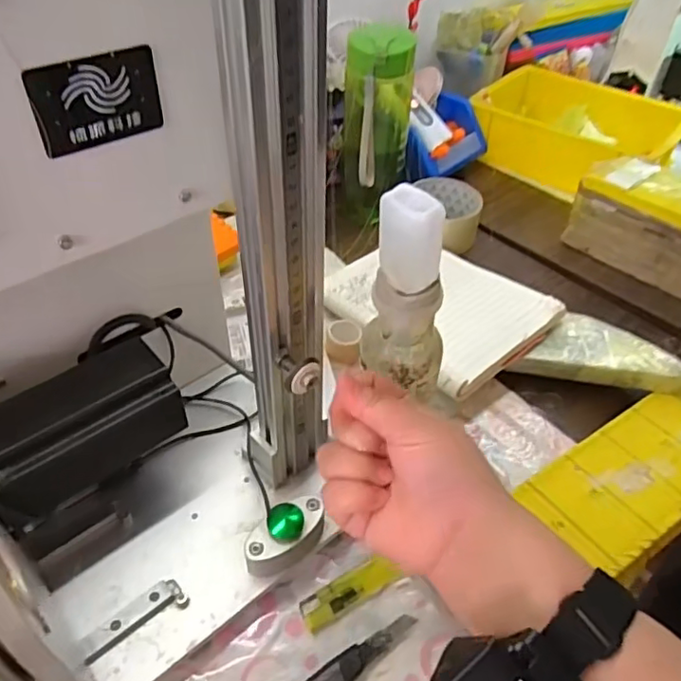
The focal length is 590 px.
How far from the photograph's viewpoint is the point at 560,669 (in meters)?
0.251

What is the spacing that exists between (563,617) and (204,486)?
25.1 cm

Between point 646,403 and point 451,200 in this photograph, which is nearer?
point 646,403

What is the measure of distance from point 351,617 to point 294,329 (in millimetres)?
189

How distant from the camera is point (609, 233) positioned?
0.612 meters

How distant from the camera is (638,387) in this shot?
49.2 cm

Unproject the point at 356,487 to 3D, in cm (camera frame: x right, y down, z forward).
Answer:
(0.8, 7.8, 31.3)

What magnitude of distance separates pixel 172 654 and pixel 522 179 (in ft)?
2.157

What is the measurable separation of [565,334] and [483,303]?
7.6 centimetres

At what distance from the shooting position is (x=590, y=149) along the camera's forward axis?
714 millimetres

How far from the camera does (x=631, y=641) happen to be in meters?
0.259

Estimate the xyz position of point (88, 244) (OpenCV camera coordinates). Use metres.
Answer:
(-0.134, -0.051, 0.314)

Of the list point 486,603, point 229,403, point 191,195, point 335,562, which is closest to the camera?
point 486,603

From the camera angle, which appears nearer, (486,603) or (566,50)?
(486,603)

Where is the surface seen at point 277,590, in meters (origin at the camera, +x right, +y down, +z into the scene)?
(-0.040, 0.159, 0.377)

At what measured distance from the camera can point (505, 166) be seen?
78.9 centimetres

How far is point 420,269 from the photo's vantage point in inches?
12.36

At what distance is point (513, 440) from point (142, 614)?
299 mm

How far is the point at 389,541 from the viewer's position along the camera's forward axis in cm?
30.3

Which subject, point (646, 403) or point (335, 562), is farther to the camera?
point (646, 403)

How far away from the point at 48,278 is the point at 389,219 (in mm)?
213

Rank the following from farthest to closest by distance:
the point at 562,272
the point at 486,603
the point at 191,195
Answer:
the point at 562,272, the point at 191,195, the point at 486,603

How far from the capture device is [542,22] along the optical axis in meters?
0.811
